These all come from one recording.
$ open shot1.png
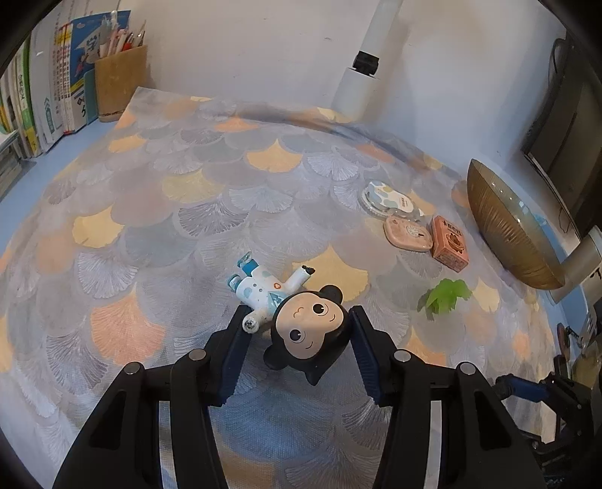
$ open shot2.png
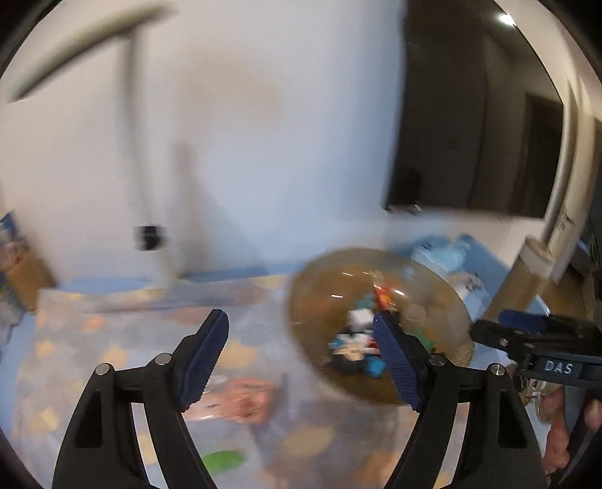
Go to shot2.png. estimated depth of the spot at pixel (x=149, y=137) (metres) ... 0.263
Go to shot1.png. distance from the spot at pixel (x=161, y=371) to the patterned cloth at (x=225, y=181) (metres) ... 0.169
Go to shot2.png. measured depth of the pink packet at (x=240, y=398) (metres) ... 0.212
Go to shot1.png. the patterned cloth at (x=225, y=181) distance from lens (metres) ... 0.196
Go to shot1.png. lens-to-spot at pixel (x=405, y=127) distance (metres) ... 0.357
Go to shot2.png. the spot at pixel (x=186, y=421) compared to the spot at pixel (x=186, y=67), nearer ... spot at pixel (x=186, y=421)
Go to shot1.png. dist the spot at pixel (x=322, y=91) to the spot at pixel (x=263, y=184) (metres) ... 0.246
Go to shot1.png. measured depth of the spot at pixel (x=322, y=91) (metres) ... 0.320
